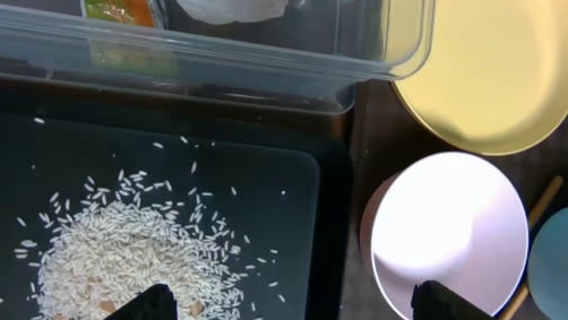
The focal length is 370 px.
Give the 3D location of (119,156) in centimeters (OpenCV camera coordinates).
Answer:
(-10.7, -0.2, 24.0)

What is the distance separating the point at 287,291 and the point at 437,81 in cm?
19.9

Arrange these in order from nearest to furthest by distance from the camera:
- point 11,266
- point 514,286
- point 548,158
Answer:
point 11,266, point 514,286, point 548,158

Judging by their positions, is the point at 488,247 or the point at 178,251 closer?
the point at 178,251

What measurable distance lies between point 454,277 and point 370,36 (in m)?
0.20

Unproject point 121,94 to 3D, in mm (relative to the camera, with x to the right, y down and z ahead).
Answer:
(-104, -42, 238)

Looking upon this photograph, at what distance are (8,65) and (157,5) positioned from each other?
9.8cm

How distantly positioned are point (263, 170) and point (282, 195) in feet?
0.07

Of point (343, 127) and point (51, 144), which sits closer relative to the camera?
point (51, 144)

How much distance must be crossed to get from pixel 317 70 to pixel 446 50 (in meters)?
0.17

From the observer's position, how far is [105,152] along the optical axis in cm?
23.8

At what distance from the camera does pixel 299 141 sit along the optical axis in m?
0.26

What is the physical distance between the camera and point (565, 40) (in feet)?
1.00

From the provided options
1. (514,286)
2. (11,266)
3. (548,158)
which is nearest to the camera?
(11,266)

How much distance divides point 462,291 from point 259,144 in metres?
0.19

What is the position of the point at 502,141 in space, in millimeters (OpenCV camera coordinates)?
(178, -15, 295)

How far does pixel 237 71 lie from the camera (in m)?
0.21

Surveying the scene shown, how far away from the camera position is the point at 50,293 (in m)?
0.23

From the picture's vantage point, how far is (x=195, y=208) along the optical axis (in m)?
0.25

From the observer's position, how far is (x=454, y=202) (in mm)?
280

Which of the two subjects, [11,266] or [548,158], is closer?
[11,266]

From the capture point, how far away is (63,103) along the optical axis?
228 millimetres

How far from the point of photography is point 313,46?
0.896ft
